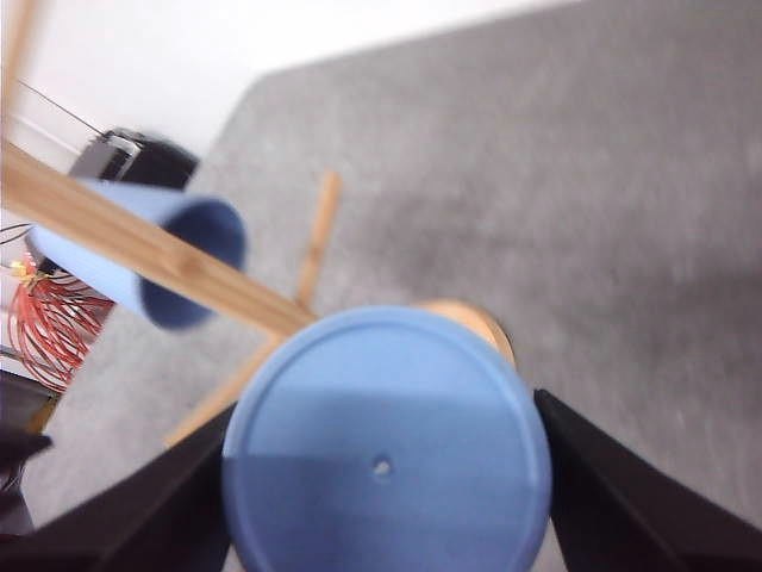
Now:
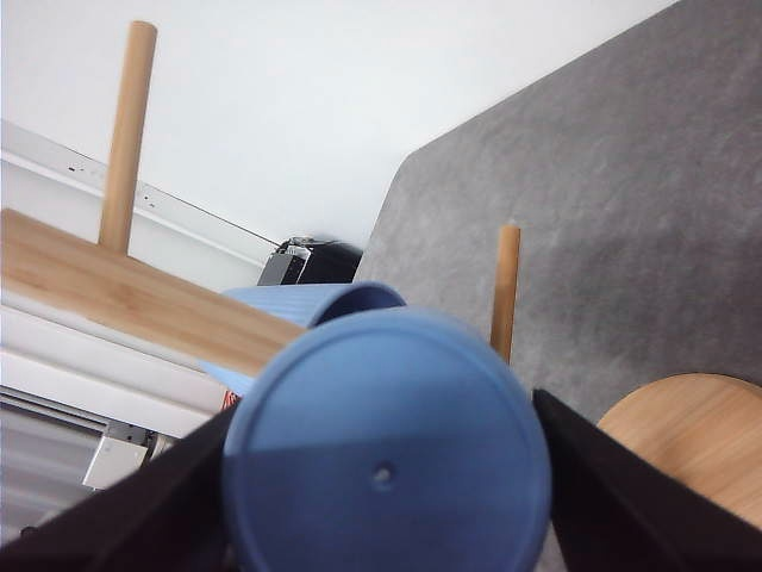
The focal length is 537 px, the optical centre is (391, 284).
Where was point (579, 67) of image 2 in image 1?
[426, 41]
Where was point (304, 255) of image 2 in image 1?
[130, 150]
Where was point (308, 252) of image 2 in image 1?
[136, 147]
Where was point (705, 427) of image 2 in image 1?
hidden
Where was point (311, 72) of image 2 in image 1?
out of view
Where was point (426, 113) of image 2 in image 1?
[287, 39]
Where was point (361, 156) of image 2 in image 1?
[212, 61]
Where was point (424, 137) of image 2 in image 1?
[281, 61]
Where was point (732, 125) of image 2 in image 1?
[518, 127]
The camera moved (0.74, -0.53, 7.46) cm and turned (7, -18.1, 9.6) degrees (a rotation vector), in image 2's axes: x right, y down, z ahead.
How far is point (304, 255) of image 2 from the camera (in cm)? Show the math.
Match in image 1: (130, 150)
Lens distortion: small
Corrected for the turn = (130, 150) rotated by (-7, 18.1, -9.6) degrees = (308, 254)
Shift in x = 308 - 304 = 4 px, too small to triangulate
Depth ≈ 181.6 cm
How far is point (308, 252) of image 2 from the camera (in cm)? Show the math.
Match in image 1: (136, 147)
Lens distortion: small
Corrected for the turn = (136, 147) rotated by (-7, 18.1, -9.6) degrees = (313, 251)
Shift in x = 313 - 308 = 5 px, too small to triangulate
Depth ≈ 180.5 cm
